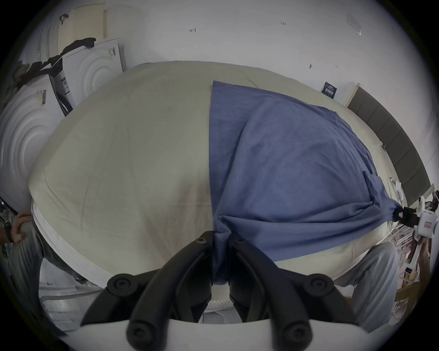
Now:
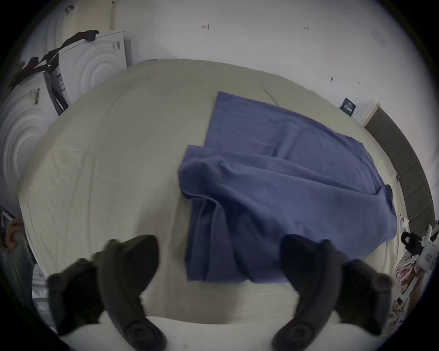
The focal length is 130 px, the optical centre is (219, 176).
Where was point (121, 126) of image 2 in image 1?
[146, 105]
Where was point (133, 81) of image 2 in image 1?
[139, 79]
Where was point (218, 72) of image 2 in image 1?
[209, 68]
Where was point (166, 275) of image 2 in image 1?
[198, 172]
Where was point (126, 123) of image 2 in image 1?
[150, 103]
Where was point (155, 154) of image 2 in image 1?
[180, 115]
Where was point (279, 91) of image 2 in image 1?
[260, 79]
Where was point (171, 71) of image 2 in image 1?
[170, 70]
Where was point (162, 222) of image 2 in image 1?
[193, 144]
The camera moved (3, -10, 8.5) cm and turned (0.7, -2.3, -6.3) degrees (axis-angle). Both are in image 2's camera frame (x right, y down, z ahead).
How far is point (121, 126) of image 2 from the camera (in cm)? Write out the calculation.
Same point in image 1: (146, 105)
Lens distortion: too large to triangulate
Estimated depth: about 18.6 cm
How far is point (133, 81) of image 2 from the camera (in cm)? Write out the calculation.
Same point in image 1: (139, 79)
Lens distortion: too large to triangulate
Estimated depth: about 32.3 cm
